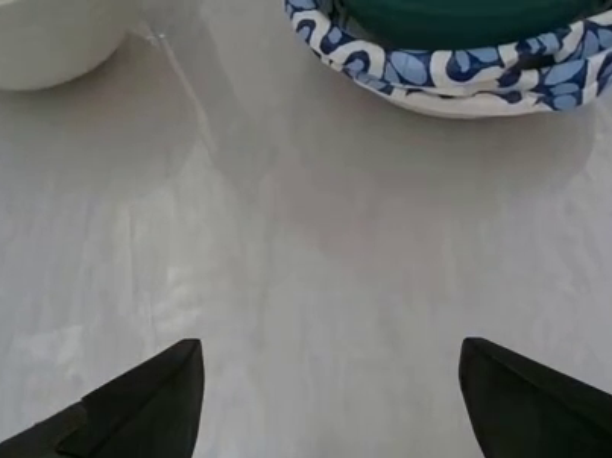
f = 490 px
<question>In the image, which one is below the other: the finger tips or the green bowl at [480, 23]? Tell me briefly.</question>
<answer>The finger tips appear below the green bowl at [480, 23] in the image.</answer>
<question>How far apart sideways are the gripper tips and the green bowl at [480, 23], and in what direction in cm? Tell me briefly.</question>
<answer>Probably 7.2 centimeters to the right.</answer>
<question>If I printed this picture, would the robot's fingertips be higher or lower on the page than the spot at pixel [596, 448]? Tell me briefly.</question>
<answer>The robot's fingertips are higher in the picture.</answer>
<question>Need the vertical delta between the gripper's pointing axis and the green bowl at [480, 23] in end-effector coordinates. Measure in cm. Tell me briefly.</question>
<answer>Go 8.7 centimeters up.</answer>
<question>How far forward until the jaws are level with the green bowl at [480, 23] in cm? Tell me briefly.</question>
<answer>Something like 13.4 centimeters.</answer>
